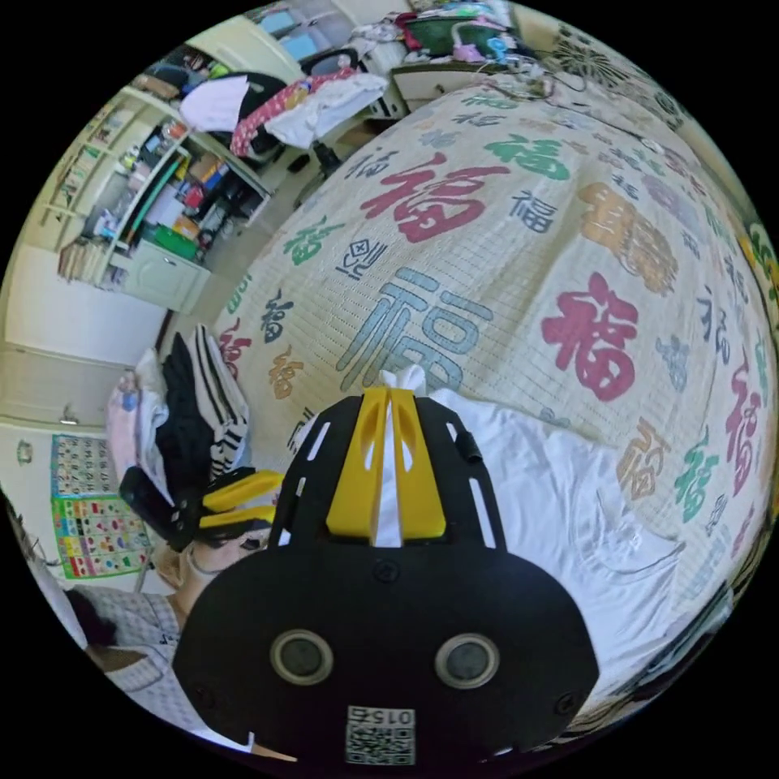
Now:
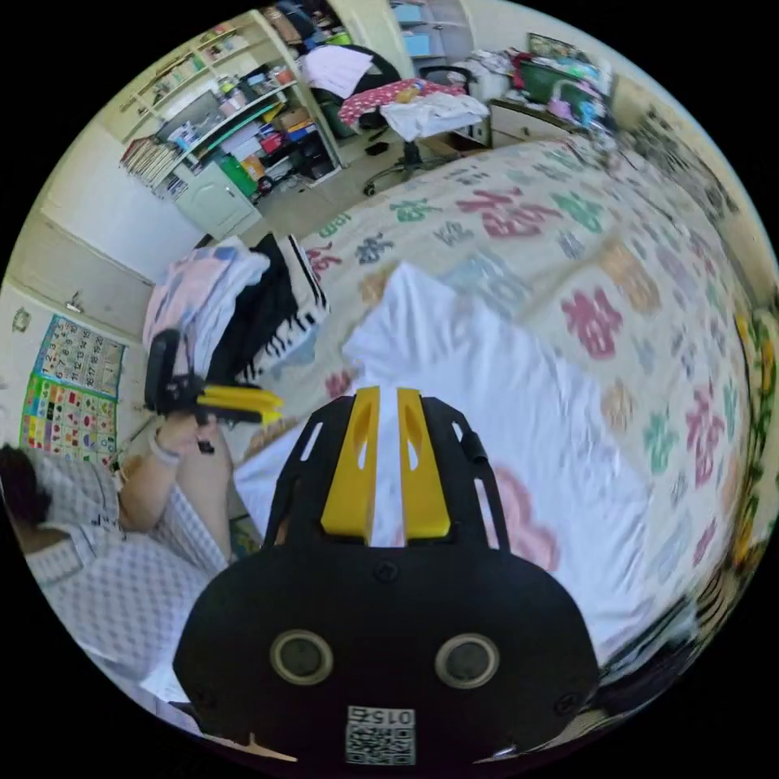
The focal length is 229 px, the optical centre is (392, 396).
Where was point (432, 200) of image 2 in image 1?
[332, 216]
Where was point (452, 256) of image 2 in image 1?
[362, 298]
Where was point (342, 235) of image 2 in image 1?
[247, 304]
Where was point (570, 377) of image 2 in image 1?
[570, 455]
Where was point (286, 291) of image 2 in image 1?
[194, 420]
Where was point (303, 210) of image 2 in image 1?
[248, 253]
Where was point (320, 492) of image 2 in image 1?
on the gripper
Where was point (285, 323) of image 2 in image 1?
[211, 448]
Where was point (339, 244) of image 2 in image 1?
[246, 318]
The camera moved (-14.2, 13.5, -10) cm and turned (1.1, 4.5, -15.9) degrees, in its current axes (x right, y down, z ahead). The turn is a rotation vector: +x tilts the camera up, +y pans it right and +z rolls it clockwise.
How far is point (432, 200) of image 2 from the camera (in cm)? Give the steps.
Match in image 1: (332, 216)
Lens distortion: too large to triangulate
Depth ≈ 44.1 cm
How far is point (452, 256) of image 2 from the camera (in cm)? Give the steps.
Match in image 1: (362, 298)
Lens distortion: too large to triangulate
Depth ≈ 38.6 cm
